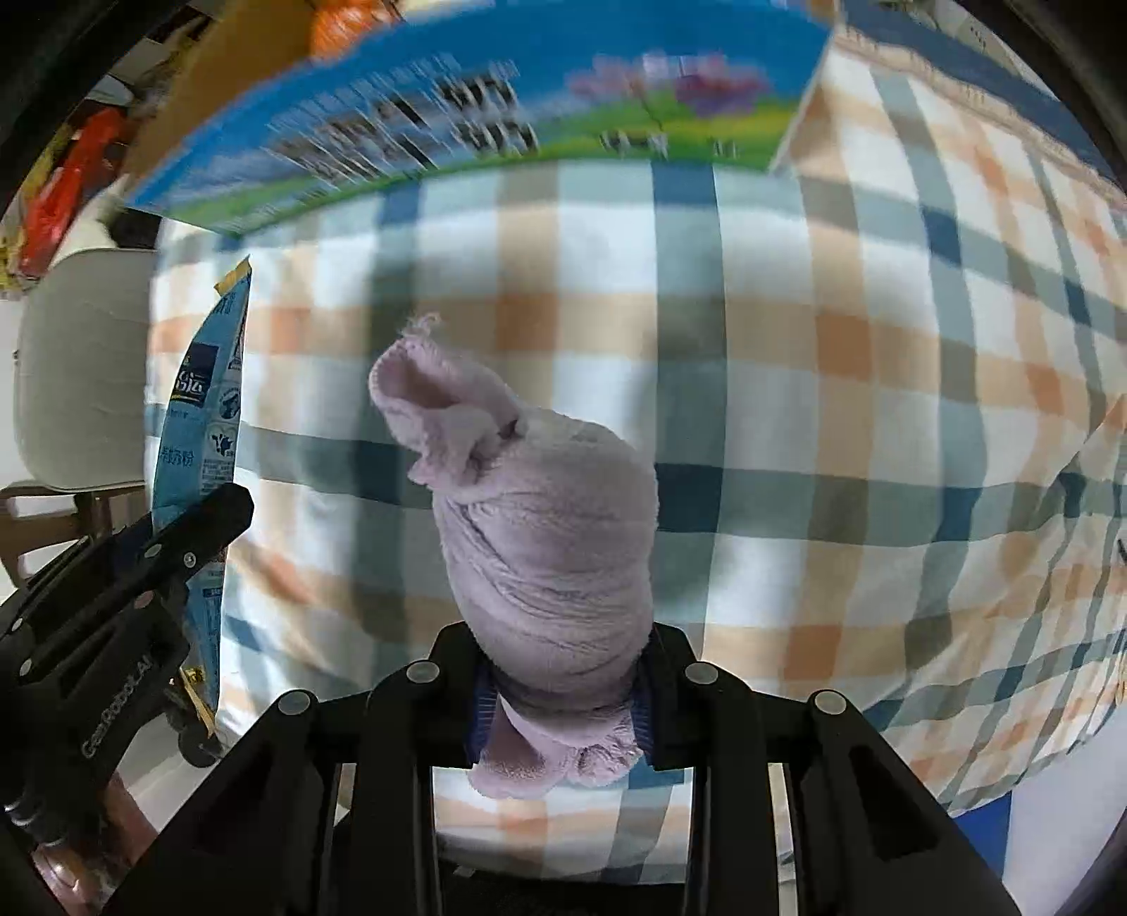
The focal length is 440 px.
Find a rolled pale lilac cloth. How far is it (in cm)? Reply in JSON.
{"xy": [542, 522], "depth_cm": 7.1}
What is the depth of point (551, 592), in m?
0.075
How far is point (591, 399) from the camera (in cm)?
17.0
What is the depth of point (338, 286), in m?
0.187
